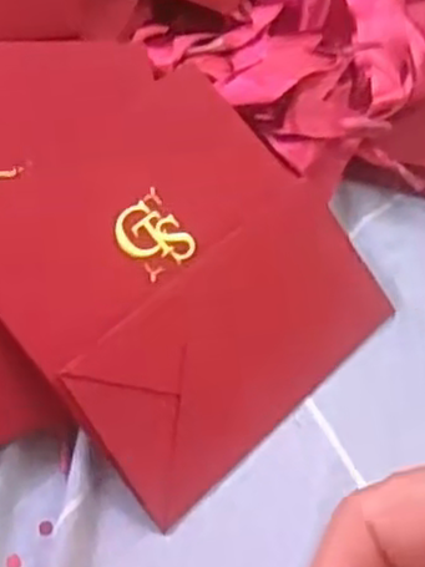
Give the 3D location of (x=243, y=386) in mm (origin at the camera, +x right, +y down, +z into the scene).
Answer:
(12, 40, 353)

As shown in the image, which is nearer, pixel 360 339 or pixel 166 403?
pixel 166 403

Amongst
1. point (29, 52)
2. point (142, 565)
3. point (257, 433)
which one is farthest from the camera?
point (29, 52)

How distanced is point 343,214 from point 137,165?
10.8 cm

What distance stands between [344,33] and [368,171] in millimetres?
70

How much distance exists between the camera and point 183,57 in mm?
429

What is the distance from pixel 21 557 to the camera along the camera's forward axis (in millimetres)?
318

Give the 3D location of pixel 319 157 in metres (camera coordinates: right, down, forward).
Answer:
(0.048, -0.057, 0.408)

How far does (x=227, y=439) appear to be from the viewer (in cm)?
34.5

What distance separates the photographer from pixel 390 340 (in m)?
0.38

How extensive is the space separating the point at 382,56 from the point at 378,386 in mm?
162

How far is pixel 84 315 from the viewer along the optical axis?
33.4cm

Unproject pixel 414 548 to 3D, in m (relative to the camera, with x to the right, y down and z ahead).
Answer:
(0.048, 0.063, 0.223)

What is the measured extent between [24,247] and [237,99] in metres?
0.13

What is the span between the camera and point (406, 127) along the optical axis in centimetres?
43.8

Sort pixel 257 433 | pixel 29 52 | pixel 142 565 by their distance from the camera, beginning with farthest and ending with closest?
pixel 29 52, pixel 257 433, pixel 142 565

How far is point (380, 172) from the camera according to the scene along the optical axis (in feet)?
1.44

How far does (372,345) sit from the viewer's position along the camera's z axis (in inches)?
14.98

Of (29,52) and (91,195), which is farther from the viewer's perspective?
(29,52)

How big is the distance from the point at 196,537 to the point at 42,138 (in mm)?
172

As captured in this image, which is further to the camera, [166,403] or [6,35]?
[6,35]

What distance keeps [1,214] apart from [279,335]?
12.1 cm

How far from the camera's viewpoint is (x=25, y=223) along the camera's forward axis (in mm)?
345
